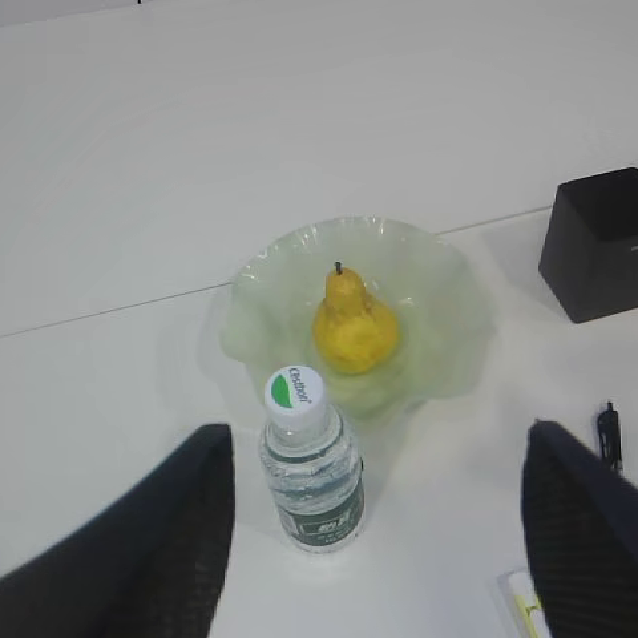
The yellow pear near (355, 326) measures seven centimetres across.
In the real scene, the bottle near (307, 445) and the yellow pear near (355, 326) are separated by seventeen centimetres, point to point.
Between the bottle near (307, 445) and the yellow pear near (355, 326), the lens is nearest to the bottle.
